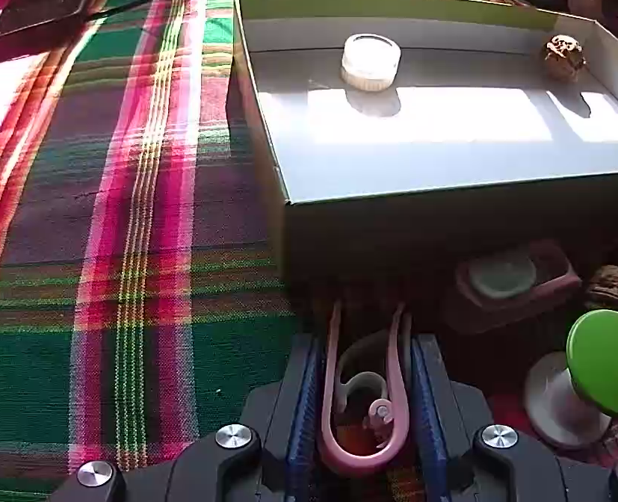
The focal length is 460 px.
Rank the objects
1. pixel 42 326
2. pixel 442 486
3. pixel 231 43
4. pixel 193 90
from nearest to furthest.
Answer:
1. pixel 442 486
2. pixel 42 326
3. pixel 193 90
4. pixel 231 43

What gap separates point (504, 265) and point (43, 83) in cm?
23.8

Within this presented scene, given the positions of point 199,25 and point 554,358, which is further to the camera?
point 199,25

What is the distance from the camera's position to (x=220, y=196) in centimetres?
16.6

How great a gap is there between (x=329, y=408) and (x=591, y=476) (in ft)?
0.20

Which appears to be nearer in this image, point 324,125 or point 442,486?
point 442,486

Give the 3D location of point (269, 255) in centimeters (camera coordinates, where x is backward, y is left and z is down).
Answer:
(-15.2, 1.3, 0.1)

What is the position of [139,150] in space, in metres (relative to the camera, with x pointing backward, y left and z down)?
(-0.180, 0.072, -0.041)

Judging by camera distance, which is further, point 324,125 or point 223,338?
point 324,125

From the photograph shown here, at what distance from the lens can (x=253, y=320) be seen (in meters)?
0.14

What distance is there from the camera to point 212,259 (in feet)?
0.49

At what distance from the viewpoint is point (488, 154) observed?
0.19m

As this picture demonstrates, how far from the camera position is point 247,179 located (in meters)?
0.17

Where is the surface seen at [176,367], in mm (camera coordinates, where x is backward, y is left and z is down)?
(-127, 39, 33)

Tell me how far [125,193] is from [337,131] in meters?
0.09

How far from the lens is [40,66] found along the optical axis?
218 millimetres

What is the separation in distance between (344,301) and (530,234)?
0.239ft

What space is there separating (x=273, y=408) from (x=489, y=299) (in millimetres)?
69

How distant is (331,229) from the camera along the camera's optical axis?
124 mm

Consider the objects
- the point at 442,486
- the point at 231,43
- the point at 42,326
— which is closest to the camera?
the point at 442,486

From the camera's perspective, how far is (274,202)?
132 mm

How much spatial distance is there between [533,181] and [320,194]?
76 millimetres

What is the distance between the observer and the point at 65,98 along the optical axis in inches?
7.93
